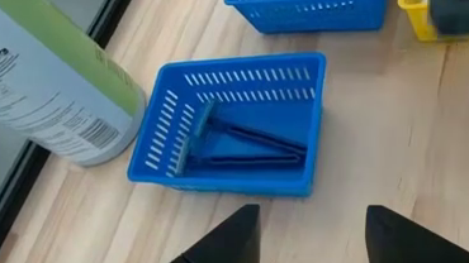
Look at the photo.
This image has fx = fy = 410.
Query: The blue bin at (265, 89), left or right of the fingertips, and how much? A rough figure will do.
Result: 2cm left.
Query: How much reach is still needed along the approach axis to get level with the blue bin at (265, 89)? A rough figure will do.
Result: 27cm.
